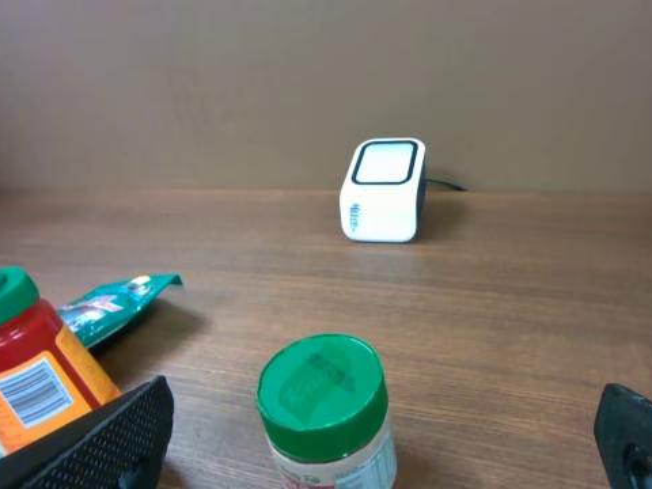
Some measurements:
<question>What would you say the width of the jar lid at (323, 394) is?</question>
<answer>about 6.0 centimetres</answer>
